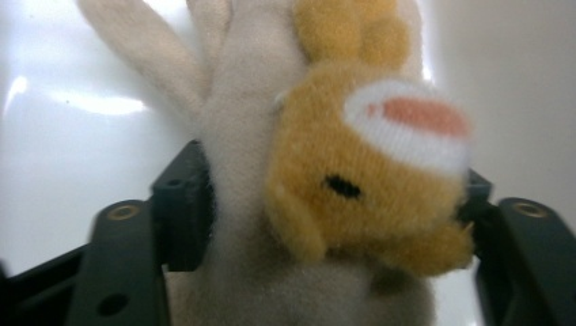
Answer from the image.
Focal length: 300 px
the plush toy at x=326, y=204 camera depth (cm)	6.5
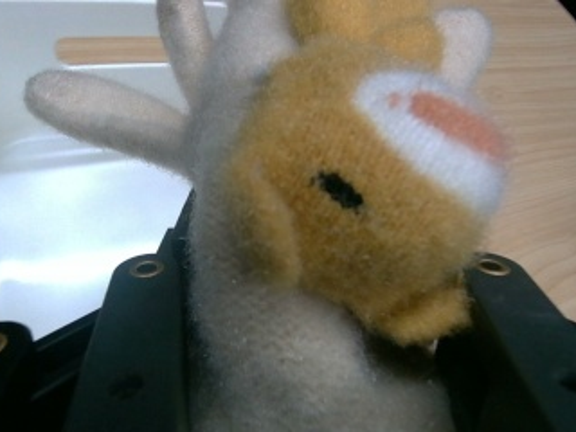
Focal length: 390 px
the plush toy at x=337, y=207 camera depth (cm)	6.1
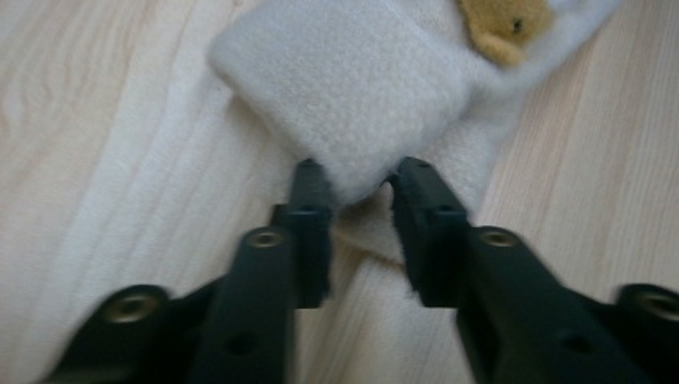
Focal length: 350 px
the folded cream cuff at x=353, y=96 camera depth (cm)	10.0
